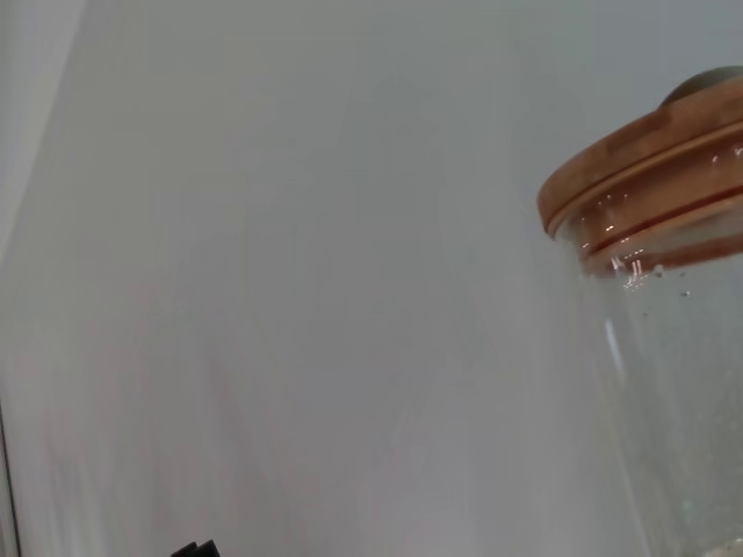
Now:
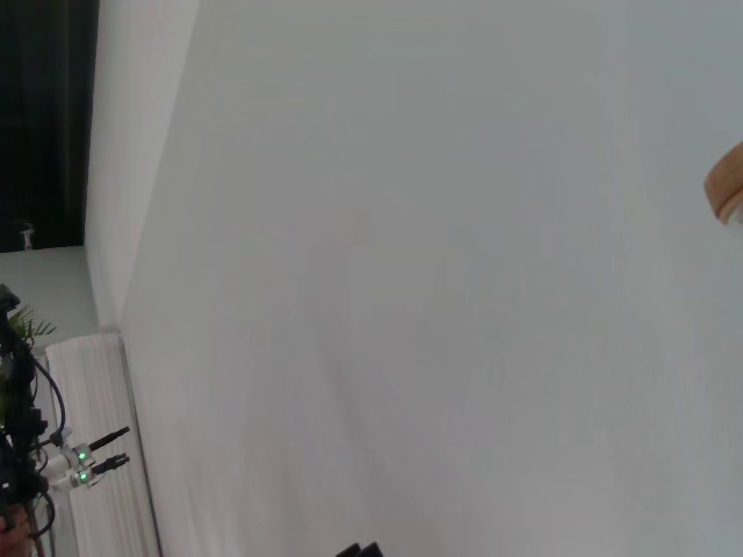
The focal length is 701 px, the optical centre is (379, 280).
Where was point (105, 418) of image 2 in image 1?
out of view
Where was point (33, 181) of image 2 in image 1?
out of view
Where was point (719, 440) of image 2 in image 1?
[555, 440]
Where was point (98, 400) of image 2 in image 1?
out of view
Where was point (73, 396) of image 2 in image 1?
out of view
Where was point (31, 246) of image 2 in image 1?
out of view
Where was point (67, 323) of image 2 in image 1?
out of view
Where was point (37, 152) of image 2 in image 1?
out of view
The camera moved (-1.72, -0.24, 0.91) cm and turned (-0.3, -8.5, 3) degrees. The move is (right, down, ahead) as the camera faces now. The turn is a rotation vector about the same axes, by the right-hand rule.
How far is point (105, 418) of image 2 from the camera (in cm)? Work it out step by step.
Same point in image 1: out of view, so can't triangulate
Depth by eye ≈ 311.6 cm
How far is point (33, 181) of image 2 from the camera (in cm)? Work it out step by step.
Same point in image 1: out of view, so can't triangulate
Depth by eye ≈ 409.8 cm
